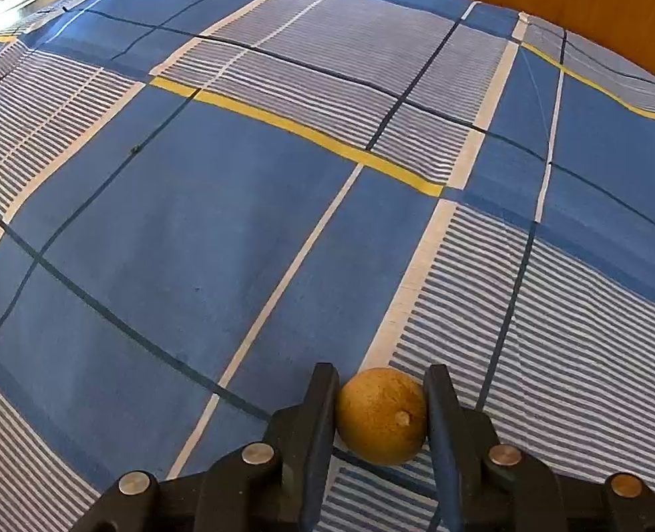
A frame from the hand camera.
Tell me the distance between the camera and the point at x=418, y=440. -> 10.5 cm
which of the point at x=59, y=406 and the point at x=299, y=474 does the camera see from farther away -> the point at x=59, y=406
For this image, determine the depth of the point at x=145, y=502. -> 6.6 cm
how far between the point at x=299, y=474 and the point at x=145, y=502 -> 3.3 cm
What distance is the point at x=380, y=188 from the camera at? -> 16.3 cm
